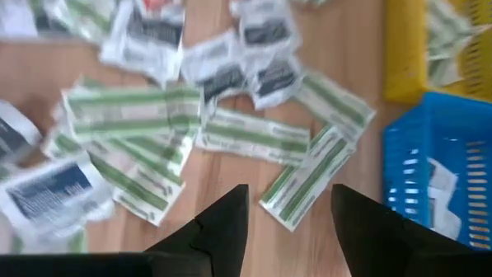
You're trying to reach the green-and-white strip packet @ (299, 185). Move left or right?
right

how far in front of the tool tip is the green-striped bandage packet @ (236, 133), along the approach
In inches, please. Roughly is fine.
4

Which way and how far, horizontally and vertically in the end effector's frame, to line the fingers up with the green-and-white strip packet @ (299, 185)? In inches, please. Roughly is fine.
right: 1; down: 2

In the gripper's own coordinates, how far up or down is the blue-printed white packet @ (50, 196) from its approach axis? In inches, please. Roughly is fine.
down: 1

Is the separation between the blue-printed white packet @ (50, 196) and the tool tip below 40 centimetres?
Yep.

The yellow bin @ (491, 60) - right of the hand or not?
Yep.

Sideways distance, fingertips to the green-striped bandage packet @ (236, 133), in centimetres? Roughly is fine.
left: 3

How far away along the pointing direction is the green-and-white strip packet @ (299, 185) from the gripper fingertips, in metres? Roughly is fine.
0.09

